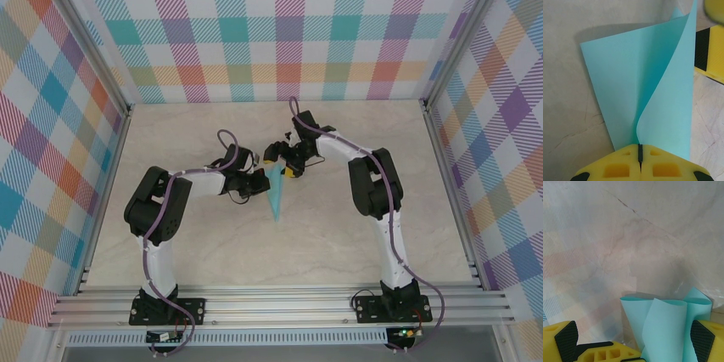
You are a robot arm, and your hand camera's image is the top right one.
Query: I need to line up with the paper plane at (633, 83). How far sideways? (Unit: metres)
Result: left 0.004
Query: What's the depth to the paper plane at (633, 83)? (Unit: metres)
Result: 0.084
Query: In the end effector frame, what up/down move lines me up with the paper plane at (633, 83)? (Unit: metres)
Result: up 0.039
